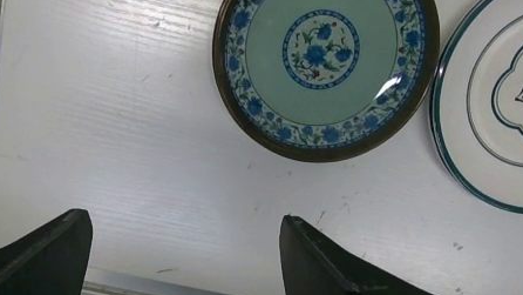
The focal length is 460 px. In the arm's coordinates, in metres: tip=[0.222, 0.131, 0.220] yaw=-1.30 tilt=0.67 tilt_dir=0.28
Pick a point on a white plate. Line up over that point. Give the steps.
White plate: at (503, 91)
Going straight down, the gripper lands at: (196, 134)
Gap right in the picture ≈ 0.227 m
Gap up in the picture ≈ 0.035 m
Picture right, in the arm's axes = (cos(yaw), sin(yaw)) = (cos(-1.30), sin(-1.30)) = (0.267, -0.964)
Picture up, in the arm's axes = (-sin(yaw), cos(yaw)) = (0.964, 0.267)
Move = gap right × picture right + gap up × picture up = 0.227 × (0.267, -0.964) + 0.035 × (0.964, 0.267) = (0.094, -0.209) m
New position = tip + move = (0.222, 0.131) + (0.094, -0.209) = (0.316, -0.078) m
Distance to move = √(0.094² + (-0.209)²) = 0.229 m
Lined up to begin with (within 0.02 m)? 0.229 ≥ 0.02, so no
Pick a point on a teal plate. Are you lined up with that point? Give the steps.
Teal plate: at (326, 34)
Going straight down, the gripper lands at: (196, 134)
Gap right in the picture ≈ 0.090 m
Gap up in the picture ≈ 0.073 m
Picture right, in the arm's axes = (cos(yaw), sin(yaw)) = (cos(-1.30), sin(-1.30)) = (0.267, -0.964)
Picture up, in the arm's axes = (-sin(yaw), cos(yaw)) = (0.964, 0.267)
Move = gap right × picture right + gap up × picture up = 0.090 × (0.267, -0.964) + 0.073 × (0.964, 0.267) = (0.094, -0.067) m
New position = tip + move = (0.222, 0.131) + (0.094, -0.067) = (0.316, 0.064) m
Distance to move = √(0.094² + (-0.067)²) = 0.115 m
Lined up (within 0.02 m)? 0.115 ≥ 0.02, so no
